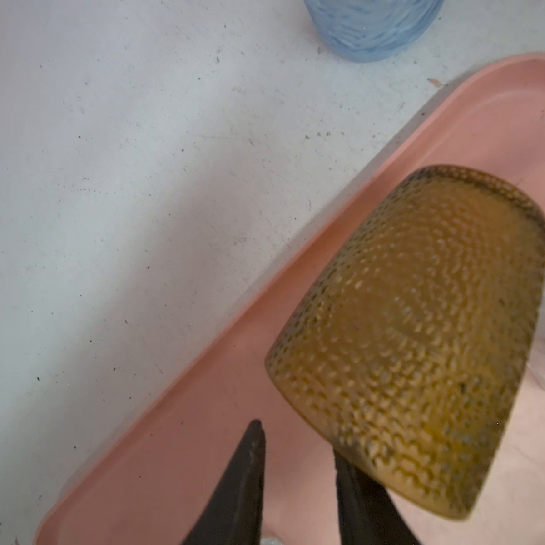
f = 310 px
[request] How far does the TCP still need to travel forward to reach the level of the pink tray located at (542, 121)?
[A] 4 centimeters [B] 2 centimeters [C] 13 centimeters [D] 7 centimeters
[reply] D
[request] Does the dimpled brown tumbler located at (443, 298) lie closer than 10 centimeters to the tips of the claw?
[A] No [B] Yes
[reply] B
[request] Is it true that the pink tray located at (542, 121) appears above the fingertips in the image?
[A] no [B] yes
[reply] B
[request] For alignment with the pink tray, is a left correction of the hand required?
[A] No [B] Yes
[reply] A
